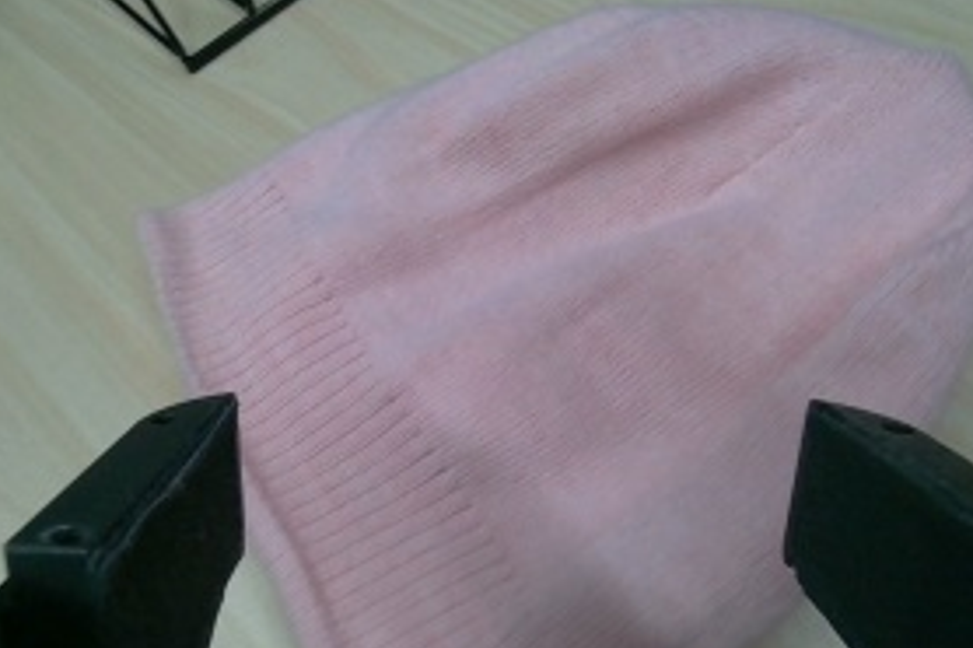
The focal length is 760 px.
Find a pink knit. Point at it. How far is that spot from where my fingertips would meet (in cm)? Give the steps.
Where the fingertips would meet: pixel (500, 426), depth ≈ 11.2 cm
Pink knit: pixel (526, 299), depth ≈ 19.5 cm
Ahead = object depth - fingertip depth = 19.5 - 11.2 = 8.3 cm
Right of the fingertips ≈ 1.3 cm
Down from the fingertips ≈ -2.7 cm
Total distance = sqrt(ahead^2 + right^2 + down^2) = sqrt(8.3^2 + 1.3^2 + (-2.7)^2) = 8.8 cm
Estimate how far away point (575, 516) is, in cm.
17.6
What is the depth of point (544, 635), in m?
0.17
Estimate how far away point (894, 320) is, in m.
0.17
